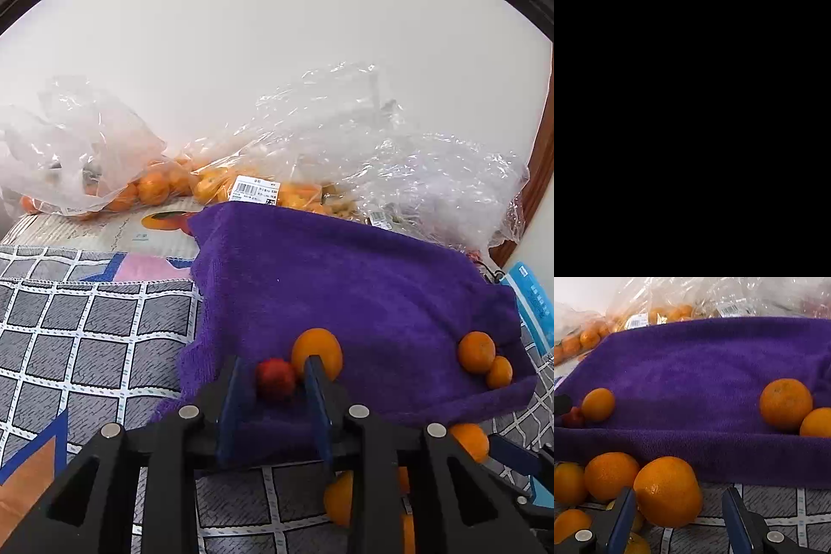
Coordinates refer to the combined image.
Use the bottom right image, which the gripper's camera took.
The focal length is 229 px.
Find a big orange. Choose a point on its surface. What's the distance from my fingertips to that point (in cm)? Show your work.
Where the fingertips would meet: pixel (680, 498), depth ≈ 12.9 cm
Big orange: pixel (668, 490), depth ≈ 11.1 cm
Forward = object depth - fingertip depth = 11.1 - 12.9 = -1.8 cm
Right of the fingertips ≈ -0.6 cm
Down from the fingertips ≈ -0.9 cm
Straight-line distance = sqrt(forward^2 + right^2 + down^2) = sqrt((-1.8)^2 + (-0.6)^2 + (-0.9)^2) = 2.1 cm
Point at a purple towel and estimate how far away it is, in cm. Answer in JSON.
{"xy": [711, 375], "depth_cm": 23.5}
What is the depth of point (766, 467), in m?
0.132
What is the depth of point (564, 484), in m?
0.152
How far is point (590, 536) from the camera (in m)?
0.074
